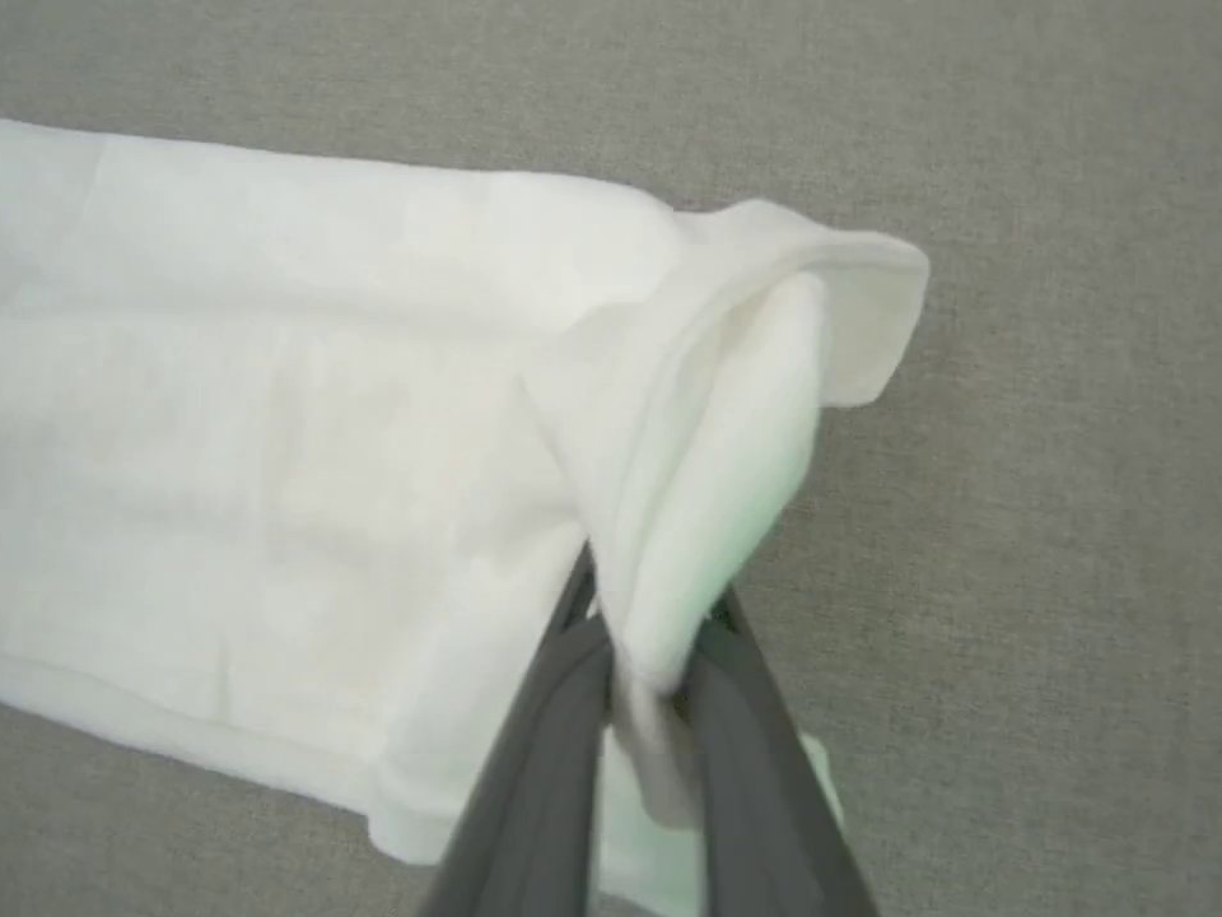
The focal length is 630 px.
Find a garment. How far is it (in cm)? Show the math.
Pixel: (222, 420)
Edge pixels: (275, 786), (406, 166)
Apparent size = sqrt((406 - 275)**2 + (786 - 166)**2) = 634 px
True size ~ 19.1 cm
Distance = focal length * true size / apparent size = 630 * 19.1 / 634 = 19.0 cm
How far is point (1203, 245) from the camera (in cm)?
19.1
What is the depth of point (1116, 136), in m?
0.20
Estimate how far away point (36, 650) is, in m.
0.18
